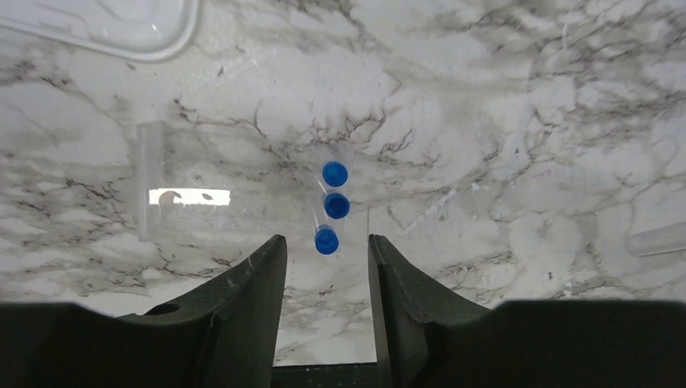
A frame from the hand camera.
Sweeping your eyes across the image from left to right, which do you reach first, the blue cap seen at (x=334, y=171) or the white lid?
The white lid
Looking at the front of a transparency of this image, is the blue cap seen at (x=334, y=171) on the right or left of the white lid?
Right
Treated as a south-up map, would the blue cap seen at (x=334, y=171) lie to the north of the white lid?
Yes
